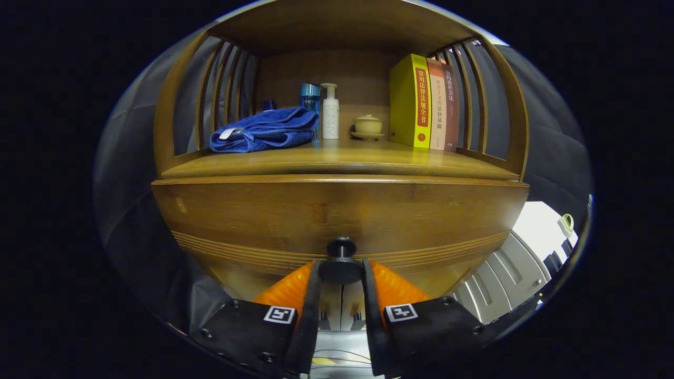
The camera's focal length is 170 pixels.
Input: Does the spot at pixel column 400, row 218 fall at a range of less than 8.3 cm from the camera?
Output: no
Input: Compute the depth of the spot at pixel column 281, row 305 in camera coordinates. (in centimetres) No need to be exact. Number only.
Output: 8
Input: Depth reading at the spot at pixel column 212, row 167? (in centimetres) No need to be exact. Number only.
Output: 15
